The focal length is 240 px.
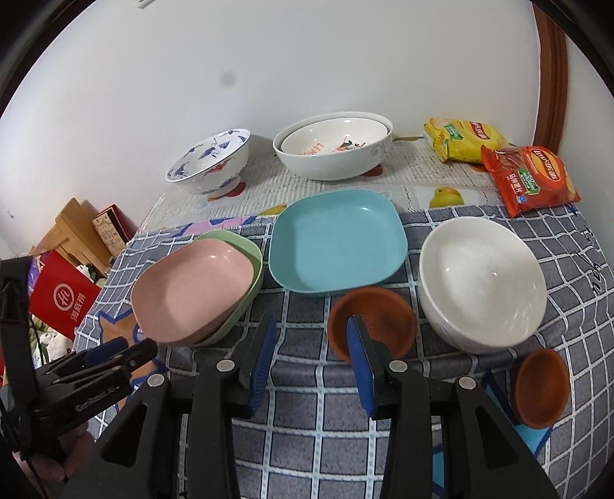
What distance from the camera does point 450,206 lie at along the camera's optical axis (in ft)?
0.870

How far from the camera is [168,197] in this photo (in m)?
0.482

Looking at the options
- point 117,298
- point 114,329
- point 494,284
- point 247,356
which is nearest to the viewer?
point 247,356

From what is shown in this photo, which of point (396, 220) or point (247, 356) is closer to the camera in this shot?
point (247, 356)

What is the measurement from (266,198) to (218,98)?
0.267 metres

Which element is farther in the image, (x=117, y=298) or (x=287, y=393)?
(x=117, y=298)

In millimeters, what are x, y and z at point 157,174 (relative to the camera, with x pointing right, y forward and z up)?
(-422, 516, 239)

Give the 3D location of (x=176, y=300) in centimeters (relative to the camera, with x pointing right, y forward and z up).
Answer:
(-16.4, 25.2, -4.7)

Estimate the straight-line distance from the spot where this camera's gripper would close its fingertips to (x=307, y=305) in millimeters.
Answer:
104

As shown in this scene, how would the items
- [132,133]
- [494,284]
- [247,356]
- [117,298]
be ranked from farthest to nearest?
[132,133]
[117,298]
[494,284]
[247,356]

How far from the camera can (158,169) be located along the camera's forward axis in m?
0.504

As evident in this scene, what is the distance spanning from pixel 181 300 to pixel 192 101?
0.425 metres

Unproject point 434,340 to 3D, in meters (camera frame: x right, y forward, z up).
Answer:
(0.109, 0.181, -0.070)

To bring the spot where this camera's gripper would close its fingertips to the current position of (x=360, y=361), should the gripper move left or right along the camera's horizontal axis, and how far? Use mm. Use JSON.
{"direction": "right", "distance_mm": 18}

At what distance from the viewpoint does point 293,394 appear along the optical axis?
0.179m

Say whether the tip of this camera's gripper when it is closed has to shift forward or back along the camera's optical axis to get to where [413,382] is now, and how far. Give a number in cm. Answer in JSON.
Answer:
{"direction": "back", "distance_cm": 6.3}

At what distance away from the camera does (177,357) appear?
209 millimetres

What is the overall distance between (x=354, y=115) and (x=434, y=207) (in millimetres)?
251

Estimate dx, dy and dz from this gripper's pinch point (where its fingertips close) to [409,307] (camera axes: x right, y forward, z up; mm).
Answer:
(78, 51, -1)

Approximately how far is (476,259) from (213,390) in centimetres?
22.9

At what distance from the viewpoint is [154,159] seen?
48.1 cm

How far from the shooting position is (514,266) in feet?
0.521

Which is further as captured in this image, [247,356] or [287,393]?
[287,393]

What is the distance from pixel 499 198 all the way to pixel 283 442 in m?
0.397

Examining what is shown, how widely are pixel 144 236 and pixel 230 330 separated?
330mm

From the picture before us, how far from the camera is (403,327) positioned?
177 millimetres

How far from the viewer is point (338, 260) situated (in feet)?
0.841
